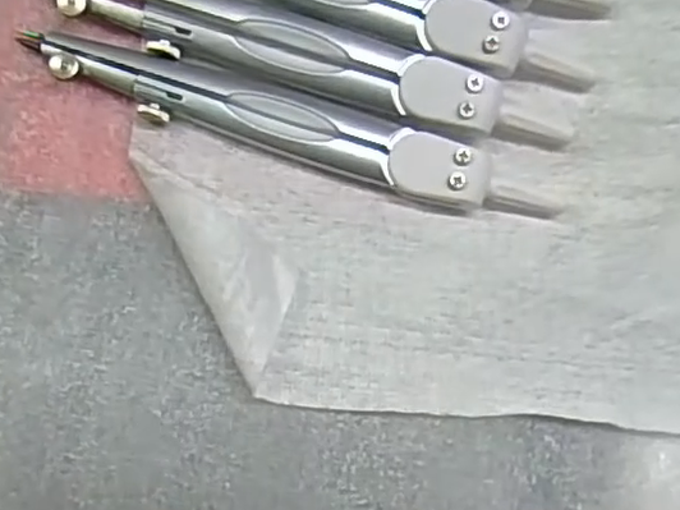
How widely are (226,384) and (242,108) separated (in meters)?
0.06

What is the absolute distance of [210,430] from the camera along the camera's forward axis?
0.17 meters

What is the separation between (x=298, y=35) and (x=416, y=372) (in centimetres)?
8.3

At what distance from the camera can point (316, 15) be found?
7.38 inches

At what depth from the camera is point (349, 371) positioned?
17.7 cm

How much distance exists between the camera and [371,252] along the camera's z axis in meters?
0.18

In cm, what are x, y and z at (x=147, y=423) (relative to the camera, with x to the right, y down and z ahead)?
(-4.1, 3.6, 17.0)

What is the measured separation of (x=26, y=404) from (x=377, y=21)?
0.12 m

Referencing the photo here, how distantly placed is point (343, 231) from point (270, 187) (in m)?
0.02

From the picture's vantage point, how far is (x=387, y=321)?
0.593 ft

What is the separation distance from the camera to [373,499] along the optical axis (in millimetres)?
171

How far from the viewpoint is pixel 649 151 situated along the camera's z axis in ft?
0.64

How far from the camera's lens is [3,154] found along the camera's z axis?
7.26 inches

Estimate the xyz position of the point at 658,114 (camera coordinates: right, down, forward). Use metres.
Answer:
(0.077, -0.034, 0.194)

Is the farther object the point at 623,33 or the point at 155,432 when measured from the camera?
the point at 623,33

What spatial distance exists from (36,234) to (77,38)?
0.05 metres

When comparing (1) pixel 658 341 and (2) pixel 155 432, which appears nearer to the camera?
(2) pixel 155 432

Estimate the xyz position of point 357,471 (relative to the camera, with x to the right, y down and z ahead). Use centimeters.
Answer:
(0.4, 4.6, 17.2)

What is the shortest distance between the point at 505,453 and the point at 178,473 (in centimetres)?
7.2

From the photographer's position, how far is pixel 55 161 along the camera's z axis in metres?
0.19
